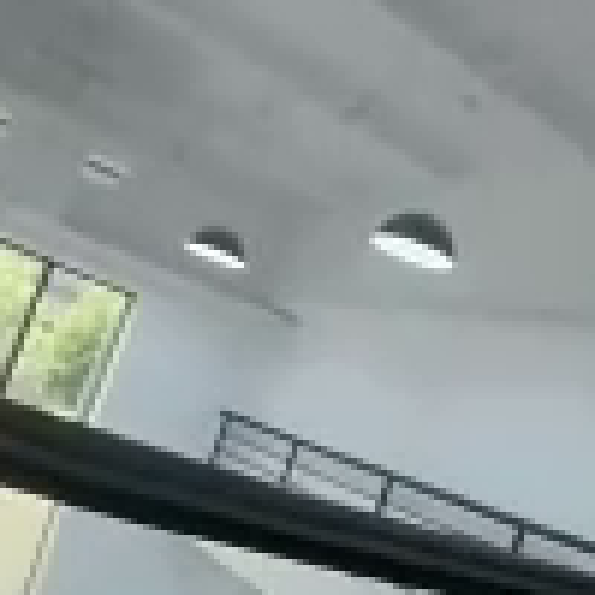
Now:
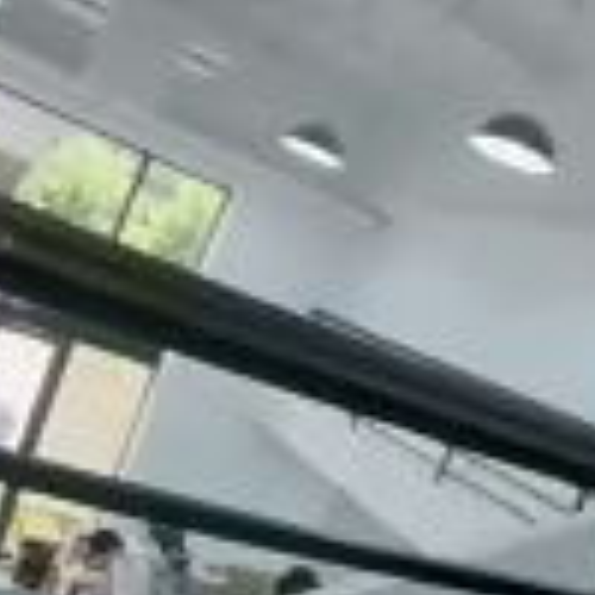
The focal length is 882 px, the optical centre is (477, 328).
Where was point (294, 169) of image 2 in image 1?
[198, 273]
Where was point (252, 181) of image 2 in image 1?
[156, 286]
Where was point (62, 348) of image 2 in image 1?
out of view
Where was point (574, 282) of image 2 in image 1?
[482, 376]
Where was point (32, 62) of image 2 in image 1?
out of view
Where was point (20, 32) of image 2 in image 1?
out of view
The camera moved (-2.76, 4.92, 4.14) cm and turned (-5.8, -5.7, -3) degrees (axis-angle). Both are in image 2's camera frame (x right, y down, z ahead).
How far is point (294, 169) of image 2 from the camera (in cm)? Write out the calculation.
Same point in image 1: (198, 273)
Lens distortion: too large to triangulate
Depth: about 715.6 cm
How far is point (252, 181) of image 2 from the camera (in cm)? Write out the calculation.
Same point in image 1: (156, 286)
Lens distortion: too large to triangulate
Depth: about 707.3 cm
